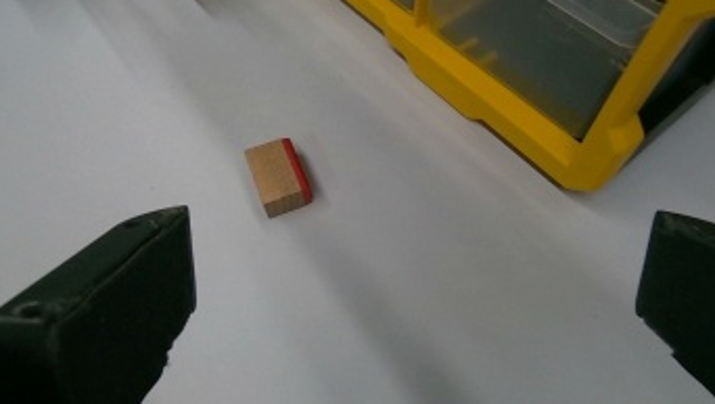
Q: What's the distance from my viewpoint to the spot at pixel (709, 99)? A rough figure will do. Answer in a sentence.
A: The spot at pixel (709, 99) lies at roughly 26 centimetres from the camera.
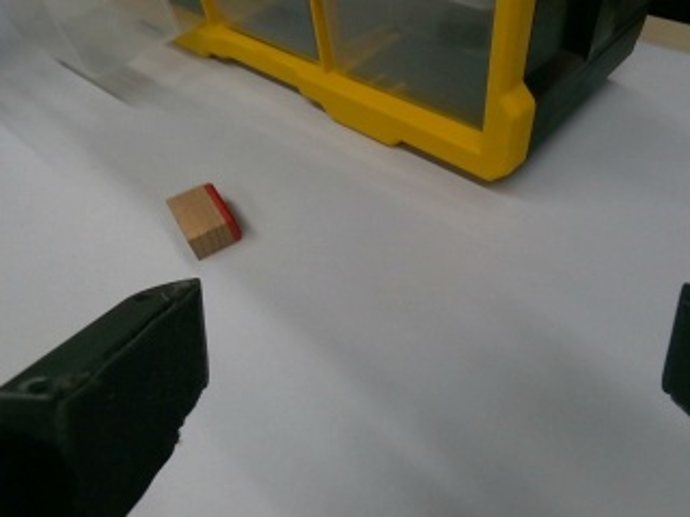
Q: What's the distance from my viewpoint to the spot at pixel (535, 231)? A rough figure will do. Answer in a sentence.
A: The spot at pixel (535, 231) lies at roughly 22 centimetres from the camera.
